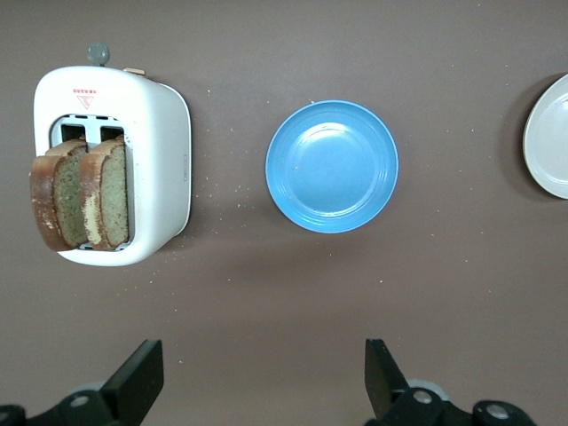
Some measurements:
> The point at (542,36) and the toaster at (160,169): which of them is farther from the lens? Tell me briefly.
Looks like the point at (542,36).
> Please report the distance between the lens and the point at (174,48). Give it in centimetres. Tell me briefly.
49.5 centimetres.
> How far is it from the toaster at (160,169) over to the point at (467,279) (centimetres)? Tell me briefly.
Straight line: 51.7 centimetres.
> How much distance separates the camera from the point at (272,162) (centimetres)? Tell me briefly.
Depth: 51.8 centimetres.
